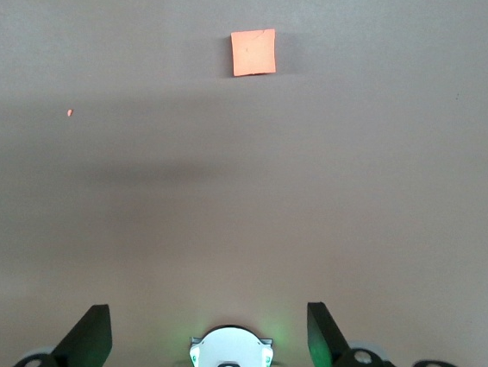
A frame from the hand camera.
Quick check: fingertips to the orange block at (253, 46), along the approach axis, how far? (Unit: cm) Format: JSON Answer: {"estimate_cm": 35.3}
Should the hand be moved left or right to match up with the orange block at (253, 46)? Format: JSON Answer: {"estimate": "right"}
